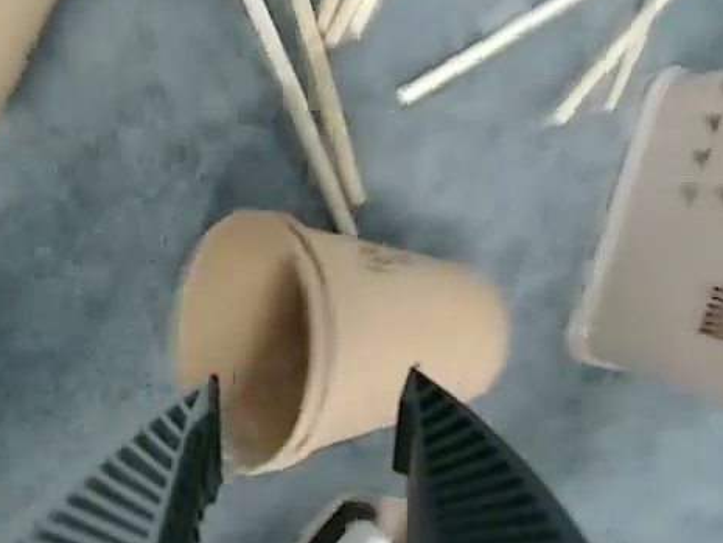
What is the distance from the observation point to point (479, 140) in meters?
0.273

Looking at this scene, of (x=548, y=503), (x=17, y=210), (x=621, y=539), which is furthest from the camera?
(x=621, y=539)

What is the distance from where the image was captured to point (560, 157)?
0.285m

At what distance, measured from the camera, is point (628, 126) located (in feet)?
0.957

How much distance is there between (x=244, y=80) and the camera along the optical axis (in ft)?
0.842

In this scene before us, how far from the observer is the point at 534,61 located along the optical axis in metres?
0.277

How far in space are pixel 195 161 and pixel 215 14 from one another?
0.052m

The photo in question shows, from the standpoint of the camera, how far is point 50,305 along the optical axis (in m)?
0.252

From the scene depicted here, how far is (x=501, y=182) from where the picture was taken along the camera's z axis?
10.99 inches

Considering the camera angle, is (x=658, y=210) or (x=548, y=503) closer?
(x=548, y=503)

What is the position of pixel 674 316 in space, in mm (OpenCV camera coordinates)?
(126, 18, 302)

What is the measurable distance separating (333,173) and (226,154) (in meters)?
0.041

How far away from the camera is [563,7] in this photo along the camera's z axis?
0.280m

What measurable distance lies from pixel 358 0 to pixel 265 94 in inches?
1.86

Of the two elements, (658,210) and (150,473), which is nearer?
(150,473)

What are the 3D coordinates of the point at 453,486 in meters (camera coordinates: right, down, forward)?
(0.013, 0.030, 0.100)

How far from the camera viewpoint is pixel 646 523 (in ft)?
1.245

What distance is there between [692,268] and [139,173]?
0.219 m

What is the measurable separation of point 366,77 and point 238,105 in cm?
4.8

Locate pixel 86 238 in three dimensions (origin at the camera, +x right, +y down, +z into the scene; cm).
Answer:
(-10.1, -1.2, 25.1)

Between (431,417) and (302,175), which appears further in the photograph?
(302,175)

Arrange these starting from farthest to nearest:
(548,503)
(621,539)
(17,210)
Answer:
(621,539) → (17,210) → (548,503)

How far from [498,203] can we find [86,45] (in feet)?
0.534
